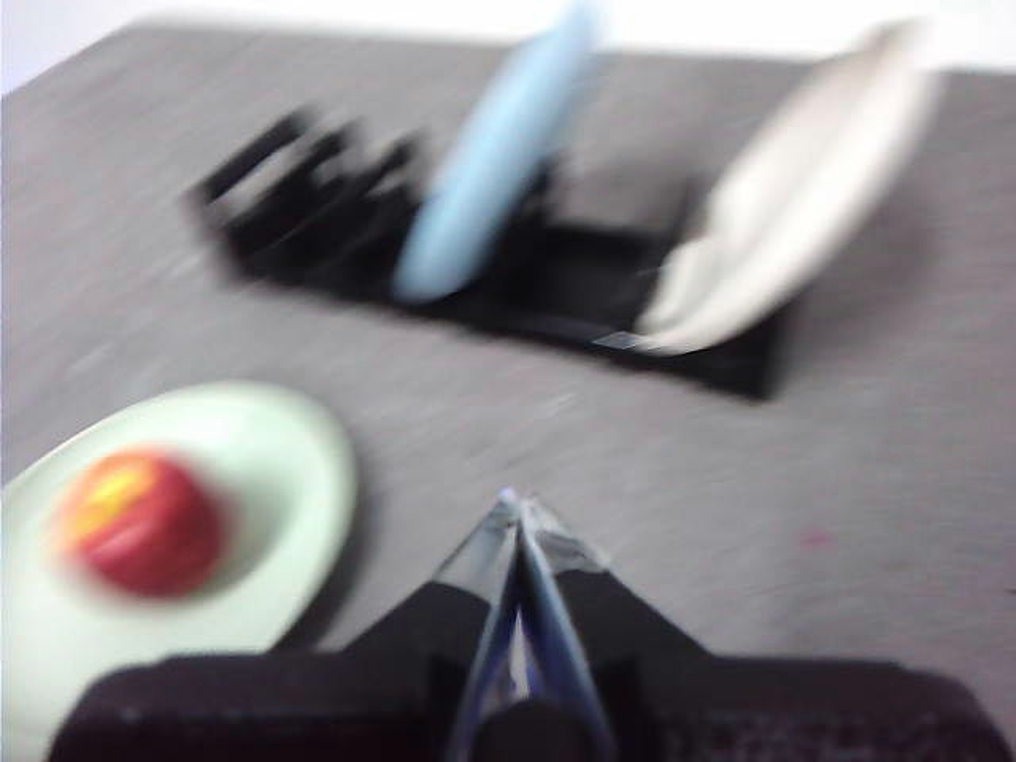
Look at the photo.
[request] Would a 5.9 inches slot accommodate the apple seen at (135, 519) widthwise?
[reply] yes
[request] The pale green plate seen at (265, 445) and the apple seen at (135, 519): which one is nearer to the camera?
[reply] When the pale green plate seen at (265, 445) and the apple seen at (135, 519) are compared by distance to the camera, the closer is the apple.
